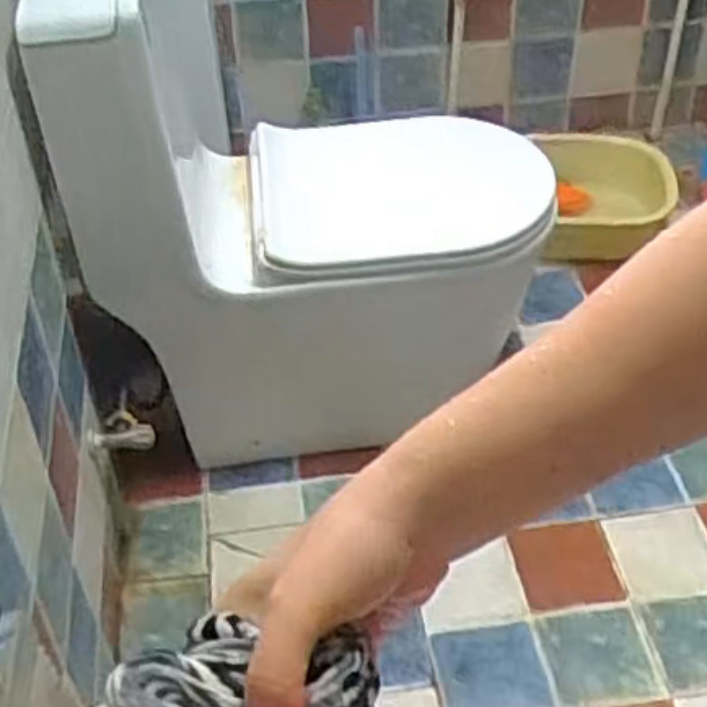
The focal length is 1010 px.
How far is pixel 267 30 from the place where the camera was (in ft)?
6.432

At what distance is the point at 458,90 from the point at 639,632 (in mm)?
1296

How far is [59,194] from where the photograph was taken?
1213 millimetres

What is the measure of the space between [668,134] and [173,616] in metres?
1.491

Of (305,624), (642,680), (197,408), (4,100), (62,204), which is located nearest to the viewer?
(305,624)

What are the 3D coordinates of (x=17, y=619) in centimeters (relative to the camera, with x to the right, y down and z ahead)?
(-29.4, 23.2, 88.2)

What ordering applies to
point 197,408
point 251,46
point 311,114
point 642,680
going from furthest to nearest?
1. point 311,114
2. point 251,46
3. point 197,408
4. point 642,680

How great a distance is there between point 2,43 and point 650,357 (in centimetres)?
88.3

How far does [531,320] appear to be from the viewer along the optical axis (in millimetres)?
1945

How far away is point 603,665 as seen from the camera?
55.42 inches

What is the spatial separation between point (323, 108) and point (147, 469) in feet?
3.194

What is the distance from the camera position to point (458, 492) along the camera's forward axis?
378 millimetres

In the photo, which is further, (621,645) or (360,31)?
(360,31)

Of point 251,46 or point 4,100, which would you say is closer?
point 4,100

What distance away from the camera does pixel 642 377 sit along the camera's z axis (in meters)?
0.369

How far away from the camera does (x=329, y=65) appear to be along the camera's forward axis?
2.097m

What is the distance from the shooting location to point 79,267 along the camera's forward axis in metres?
1.298

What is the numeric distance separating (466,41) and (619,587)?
3.940ft

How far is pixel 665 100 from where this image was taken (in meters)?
2.193

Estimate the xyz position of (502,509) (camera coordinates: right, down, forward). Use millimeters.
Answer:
(56, 59, 386)

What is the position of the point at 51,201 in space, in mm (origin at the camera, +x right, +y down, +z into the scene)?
(-364, -183, 1204)

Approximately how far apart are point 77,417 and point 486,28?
50.06 inches

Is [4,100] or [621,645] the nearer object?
[4,100]
